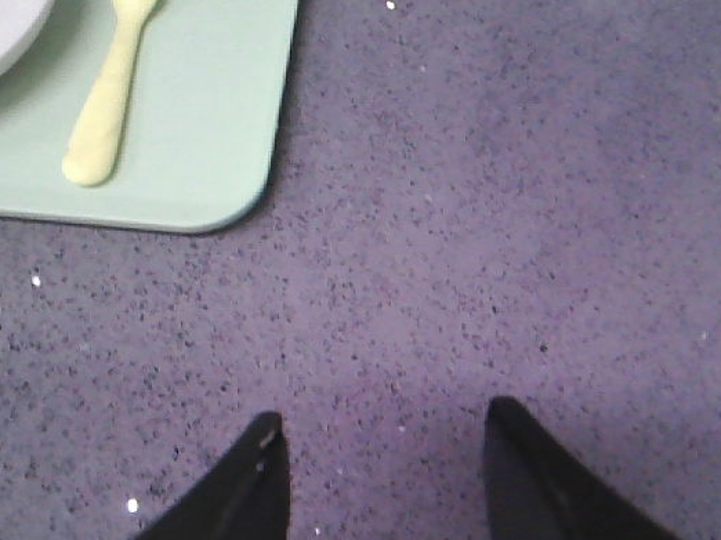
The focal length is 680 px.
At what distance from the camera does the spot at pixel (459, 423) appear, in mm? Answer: 277 millimeters
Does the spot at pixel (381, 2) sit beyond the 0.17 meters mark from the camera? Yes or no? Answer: yes
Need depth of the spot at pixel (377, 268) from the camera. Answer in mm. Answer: 307 millimeters
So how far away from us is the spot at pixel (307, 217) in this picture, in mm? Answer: 318 millimeters
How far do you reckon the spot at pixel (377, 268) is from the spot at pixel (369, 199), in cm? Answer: 3.7 centimeters
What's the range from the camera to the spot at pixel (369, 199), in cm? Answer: 32.4 centimeters
